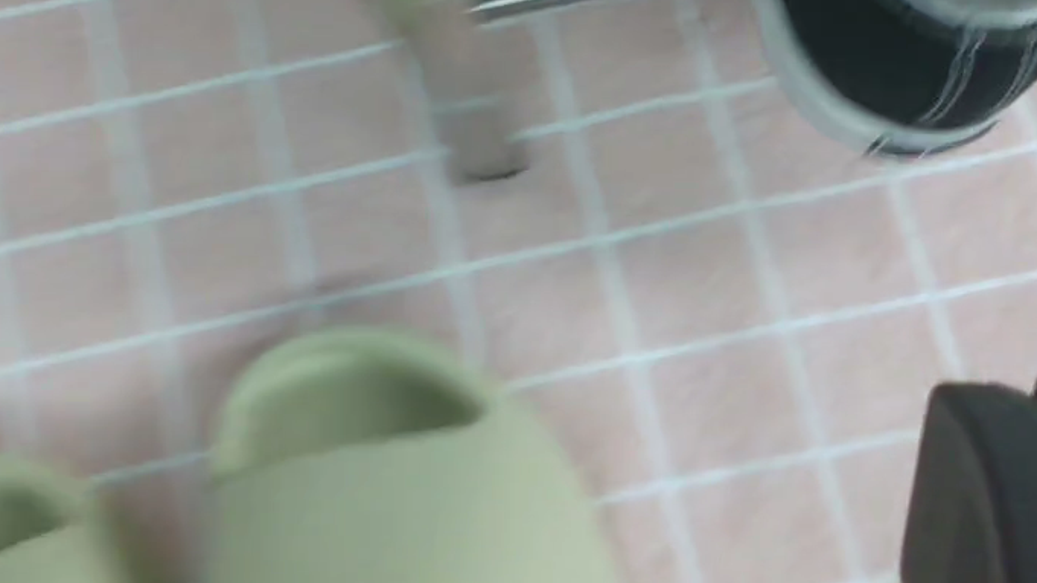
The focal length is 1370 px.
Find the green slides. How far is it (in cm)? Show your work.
Position in the image: (358, 515)
Endpoints: (212, 504), (594, 504)
Apparent span = 594 - 212 = 382 px
True span ≈ 11.0 cm
Depth = focal length × true span / apparent span = 1370 × 11.0 / 382 = 39.5 cm
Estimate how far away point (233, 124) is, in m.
0.461
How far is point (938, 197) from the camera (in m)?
0.439
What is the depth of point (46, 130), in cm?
46.4
